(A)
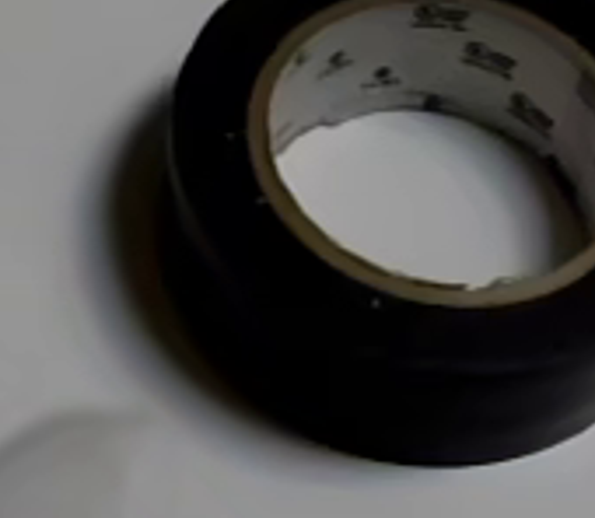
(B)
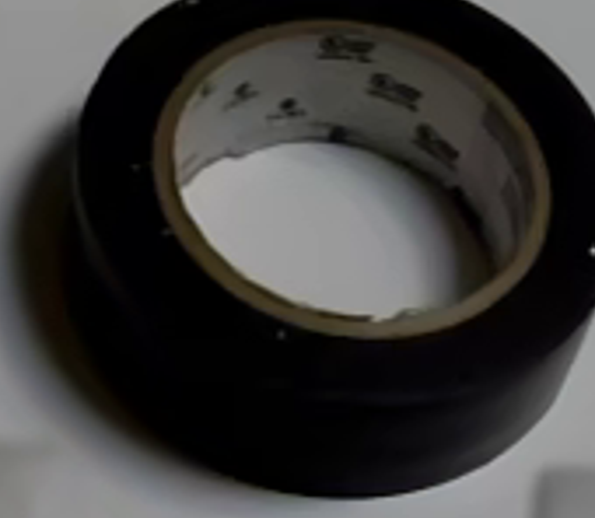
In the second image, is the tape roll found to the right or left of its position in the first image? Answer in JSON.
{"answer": "left"}

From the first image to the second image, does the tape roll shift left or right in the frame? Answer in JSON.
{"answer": "left"}

